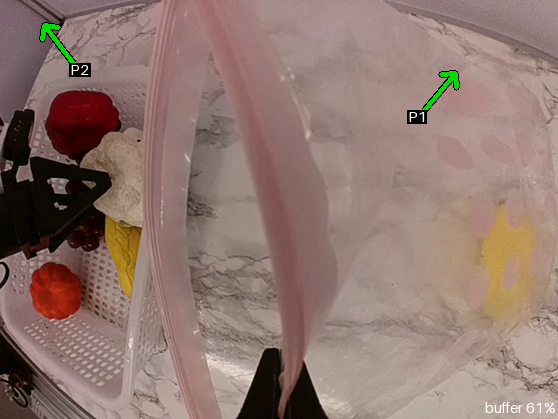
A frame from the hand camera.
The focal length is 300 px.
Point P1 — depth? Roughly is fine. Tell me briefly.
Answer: That's 282 mm.
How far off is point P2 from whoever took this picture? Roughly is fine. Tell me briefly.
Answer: The depth is 501 mm.
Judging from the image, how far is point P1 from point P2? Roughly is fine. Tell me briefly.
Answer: That's roughly 858 mm.
